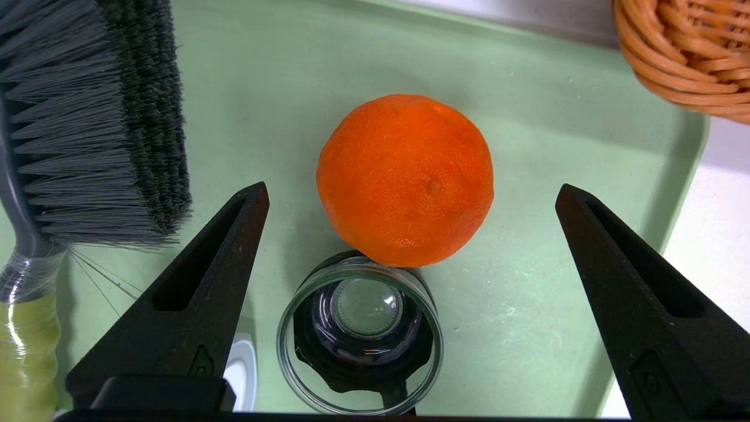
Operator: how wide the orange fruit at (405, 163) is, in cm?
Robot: 6.7 cm
